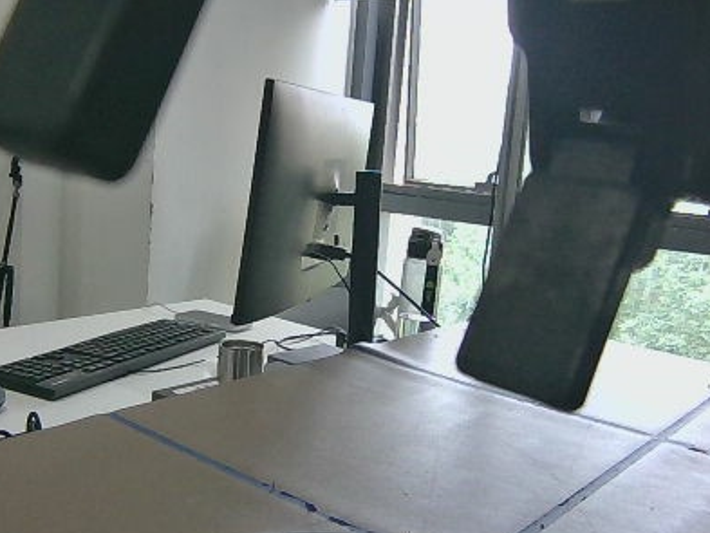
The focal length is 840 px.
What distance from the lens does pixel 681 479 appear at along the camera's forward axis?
78.6 cm

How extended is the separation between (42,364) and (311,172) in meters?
0.495

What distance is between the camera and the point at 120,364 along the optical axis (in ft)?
4.162

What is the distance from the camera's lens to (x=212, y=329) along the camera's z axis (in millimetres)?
1587

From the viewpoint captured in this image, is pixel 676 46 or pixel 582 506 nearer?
pixel 676 46

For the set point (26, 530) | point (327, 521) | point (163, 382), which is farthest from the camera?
point (163, 382)

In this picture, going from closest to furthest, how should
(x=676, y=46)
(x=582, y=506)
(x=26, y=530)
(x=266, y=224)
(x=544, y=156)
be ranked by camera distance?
(x=676, y=46) < (x=544, y=156) < (x=26, y=530) < (x=582, y=506) < (x=266, y=224)

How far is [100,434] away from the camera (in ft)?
2.483

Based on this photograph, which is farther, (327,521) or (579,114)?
(327,521)

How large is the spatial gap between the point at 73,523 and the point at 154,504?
0.065 meters

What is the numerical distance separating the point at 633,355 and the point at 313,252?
1.613ft

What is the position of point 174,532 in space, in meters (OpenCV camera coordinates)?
(-0.128, 0.189, 0.590)

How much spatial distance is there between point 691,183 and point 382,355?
91.6 centimetres

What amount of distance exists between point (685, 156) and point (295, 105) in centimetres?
95.3

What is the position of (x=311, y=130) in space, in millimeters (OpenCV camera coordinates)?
(-63, -196, 1210)

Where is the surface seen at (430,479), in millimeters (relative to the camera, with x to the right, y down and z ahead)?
(64, 183, 730)

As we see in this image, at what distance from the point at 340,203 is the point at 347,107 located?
167 millimetres

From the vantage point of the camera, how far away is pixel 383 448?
2.597ft

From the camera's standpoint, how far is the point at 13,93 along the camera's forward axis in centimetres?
17.5

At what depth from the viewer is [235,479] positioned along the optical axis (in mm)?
689

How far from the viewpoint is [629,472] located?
79.4 cm

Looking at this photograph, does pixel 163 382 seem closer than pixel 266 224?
No

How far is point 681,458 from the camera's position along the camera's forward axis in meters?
0.847
